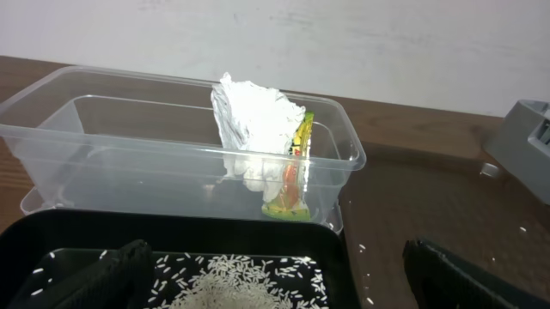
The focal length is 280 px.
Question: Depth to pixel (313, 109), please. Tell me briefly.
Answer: The z-distance from the camera to pixel (313, 109) is 34.2cm.

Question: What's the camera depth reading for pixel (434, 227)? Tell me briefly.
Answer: Looking through the camera, pixel (434, 227) is about 33.6cm away.

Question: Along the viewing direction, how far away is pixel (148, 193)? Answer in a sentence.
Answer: Relative to the camera, pixel (148, 193) sits at a depth of 26.4cm.

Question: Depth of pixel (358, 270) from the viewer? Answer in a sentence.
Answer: From where the picture was taken, pixel (358, 270) is about 27.2cm away.

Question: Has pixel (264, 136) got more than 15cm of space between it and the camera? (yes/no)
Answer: yes

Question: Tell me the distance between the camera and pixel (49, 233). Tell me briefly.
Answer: The scene depth at pixel (49, 233) is 23.4cm.

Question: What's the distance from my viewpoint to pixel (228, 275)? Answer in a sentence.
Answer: From where the picture was taken, pixel (228, 275) is about 24.7cm away.

